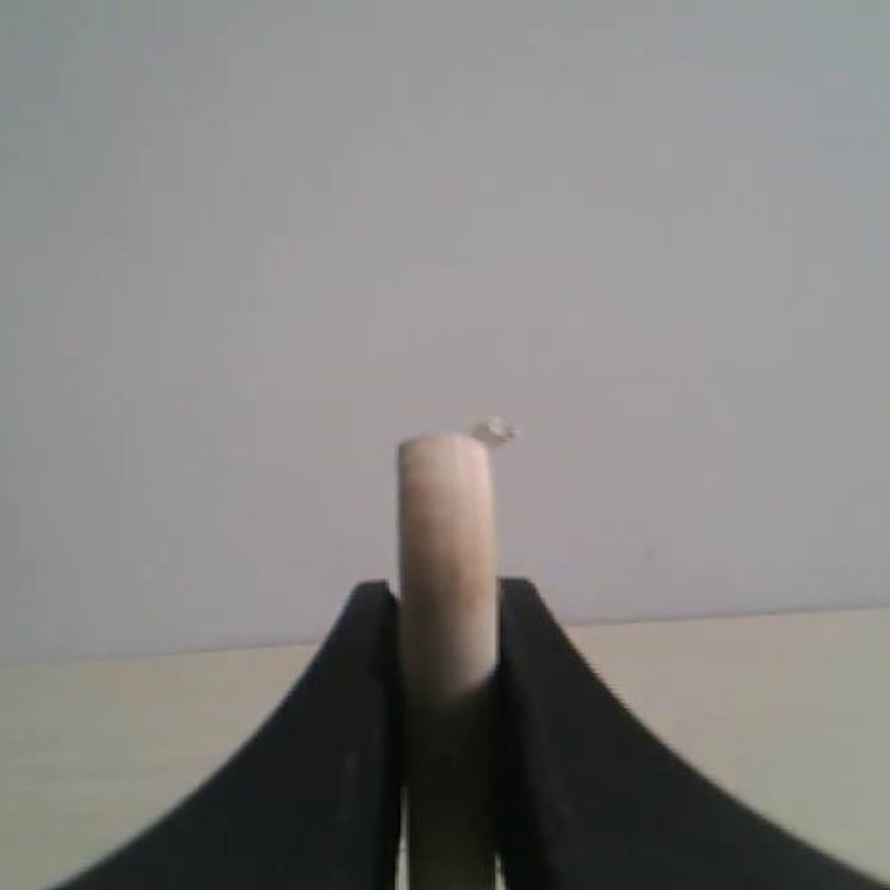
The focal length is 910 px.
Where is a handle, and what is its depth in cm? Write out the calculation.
Location: (447, 538)
Opposite edges: (401, 661), (497, 660)
Size in the image = √((497 - 401)² + (661 - 660)²) = 96 px
True size ≈ 1.0 cm
Distance from the camera = focal length · true size / size in the image = 910 · 1.0 / 96 = 9.5 cm
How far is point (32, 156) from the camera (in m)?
0.44
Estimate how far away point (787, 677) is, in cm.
47.8
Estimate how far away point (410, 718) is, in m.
0.10
